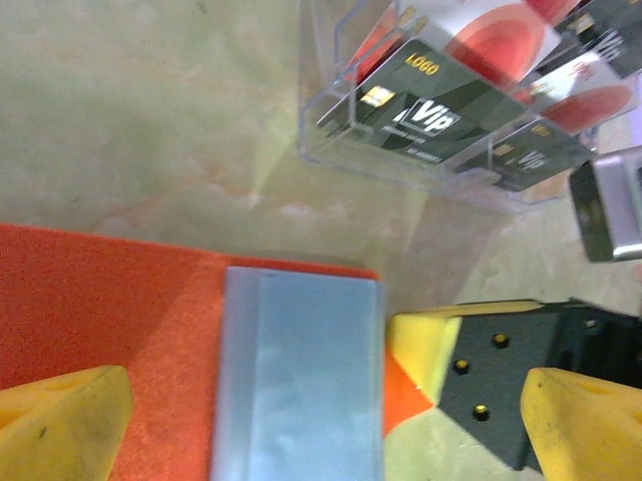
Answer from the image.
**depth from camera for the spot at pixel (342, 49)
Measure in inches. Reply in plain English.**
Estimated at 7.3 inches.

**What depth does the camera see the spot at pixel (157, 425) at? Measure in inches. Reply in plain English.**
It's roughly 4.5 inches from the lens.

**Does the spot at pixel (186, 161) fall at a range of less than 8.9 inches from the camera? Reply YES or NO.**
YES.

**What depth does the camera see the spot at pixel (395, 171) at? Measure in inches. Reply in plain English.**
About 7.9 inches.

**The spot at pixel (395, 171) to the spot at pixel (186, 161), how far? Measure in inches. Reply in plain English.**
Just about 4.3 inches.

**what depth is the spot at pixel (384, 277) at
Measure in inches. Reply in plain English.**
Around 7.4 inches.

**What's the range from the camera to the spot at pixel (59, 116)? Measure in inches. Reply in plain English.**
About 4.3 inches.

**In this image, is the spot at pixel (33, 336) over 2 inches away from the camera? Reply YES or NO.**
YES.

